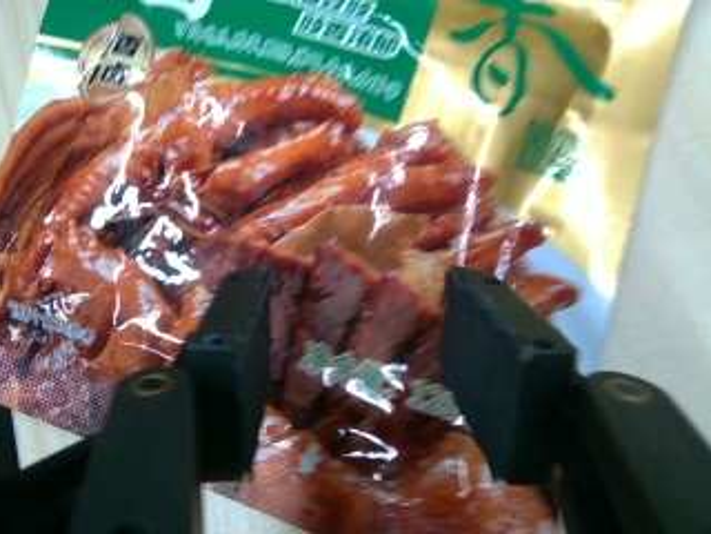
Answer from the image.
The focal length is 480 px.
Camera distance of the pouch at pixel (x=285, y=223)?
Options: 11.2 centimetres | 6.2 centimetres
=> 11.2 centimetres
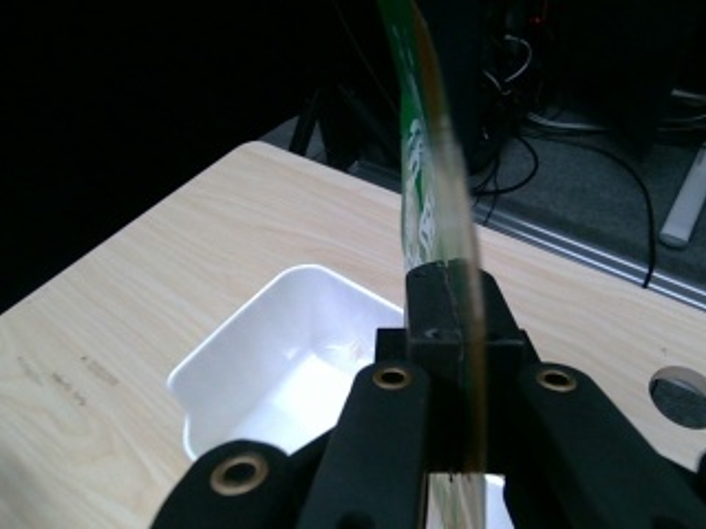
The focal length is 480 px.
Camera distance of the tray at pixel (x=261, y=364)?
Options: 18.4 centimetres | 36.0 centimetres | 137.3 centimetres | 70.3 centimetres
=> 36.0 centimetres
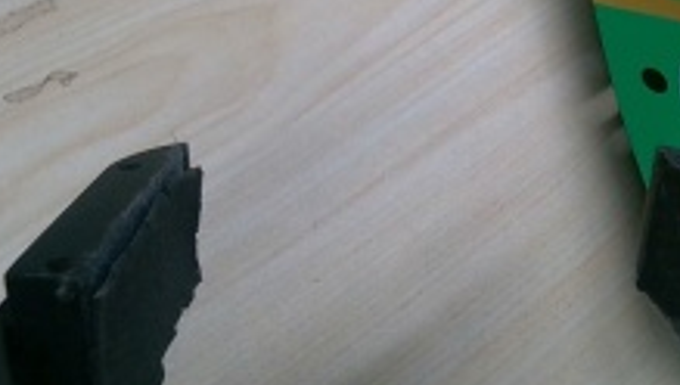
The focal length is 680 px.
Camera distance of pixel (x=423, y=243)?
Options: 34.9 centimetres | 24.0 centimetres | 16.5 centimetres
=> 16.5 centimetres
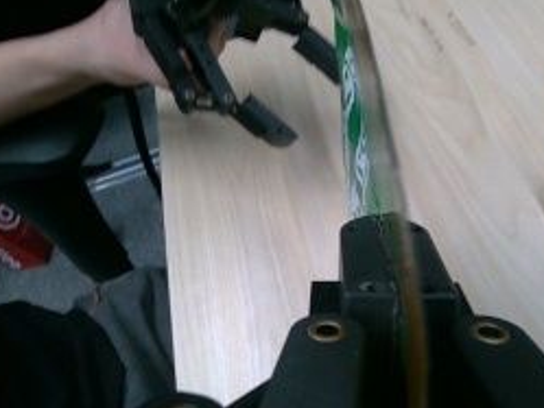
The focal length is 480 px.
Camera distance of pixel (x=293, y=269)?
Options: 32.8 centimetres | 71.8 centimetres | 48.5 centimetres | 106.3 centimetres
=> 32.8 centimetres
